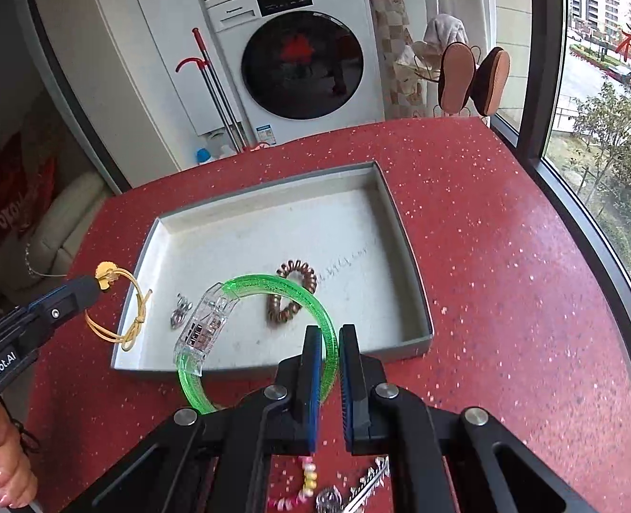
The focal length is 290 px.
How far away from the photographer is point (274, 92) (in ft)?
3.527

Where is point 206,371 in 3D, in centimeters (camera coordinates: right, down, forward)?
(-8.5, 8.8, 20.4)

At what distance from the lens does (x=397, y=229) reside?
26.2 cm

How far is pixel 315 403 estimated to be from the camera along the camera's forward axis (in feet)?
0.243

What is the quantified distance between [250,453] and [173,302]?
0.928 ft

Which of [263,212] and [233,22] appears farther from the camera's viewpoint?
[233,22]

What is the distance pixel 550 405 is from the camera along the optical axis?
0.150 m

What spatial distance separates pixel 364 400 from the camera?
0.071 meters

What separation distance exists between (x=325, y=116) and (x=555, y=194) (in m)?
0.968

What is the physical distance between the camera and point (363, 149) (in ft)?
1.278

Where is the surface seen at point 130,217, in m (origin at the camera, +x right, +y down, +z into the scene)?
(-0.326, -0.069, 0.439)

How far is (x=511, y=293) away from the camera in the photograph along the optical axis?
0.216 meters

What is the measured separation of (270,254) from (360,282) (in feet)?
0.332

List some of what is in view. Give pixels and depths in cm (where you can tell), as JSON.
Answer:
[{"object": "silver pendant", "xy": [330, 505], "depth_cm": 14.8}, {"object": "brown spiral hair tie", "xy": [308, 278]}, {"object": "green bangle", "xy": [264, 283]}, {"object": "shallow white tray", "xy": [221, 241], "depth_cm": 33.5}, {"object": "yellow hair tie", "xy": [119, 311]}, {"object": "small silver charm", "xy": [180, 310], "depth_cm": 27.8}]

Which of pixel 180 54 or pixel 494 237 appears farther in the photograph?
pixel 180 54

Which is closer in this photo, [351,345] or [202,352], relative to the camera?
[351,345]

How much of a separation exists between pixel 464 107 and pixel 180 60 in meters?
1.099

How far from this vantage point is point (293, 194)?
33.9cm
